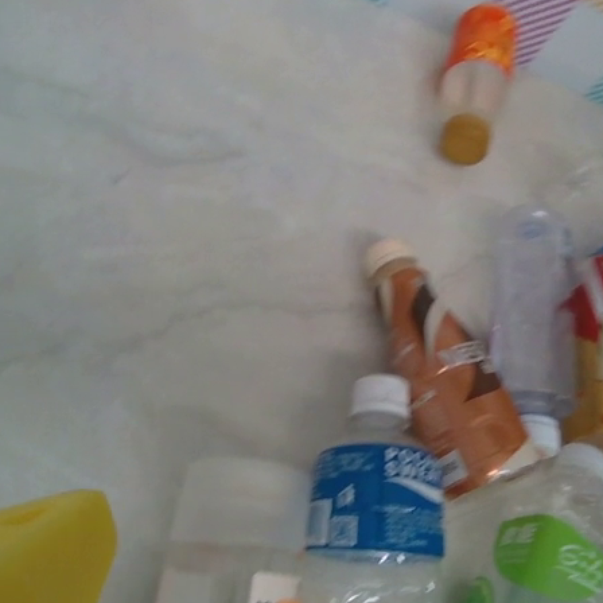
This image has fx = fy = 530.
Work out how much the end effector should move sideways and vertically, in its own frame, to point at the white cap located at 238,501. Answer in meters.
To line the gripper up with the white cap located at 238,501 in its own frame, it should move 0.061 meters left and 0.106 meters down.
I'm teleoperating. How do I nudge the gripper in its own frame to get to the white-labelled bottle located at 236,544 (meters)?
Shift 0.059 meters left, 0.113 meters down and 0.091 meters forward.
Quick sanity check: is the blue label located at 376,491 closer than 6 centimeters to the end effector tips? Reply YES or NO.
NO
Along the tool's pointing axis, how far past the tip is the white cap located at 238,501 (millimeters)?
109 millimeters along the approach axis.
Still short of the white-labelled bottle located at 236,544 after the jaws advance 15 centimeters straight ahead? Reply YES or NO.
NO
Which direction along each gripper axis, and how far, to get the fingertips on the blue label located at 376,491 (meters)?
In the gripper frame, the offset from the fingertips to the blue label located at 376,491 is 0.001 meters right, 0.100 meters down and 0.109 meters forward.
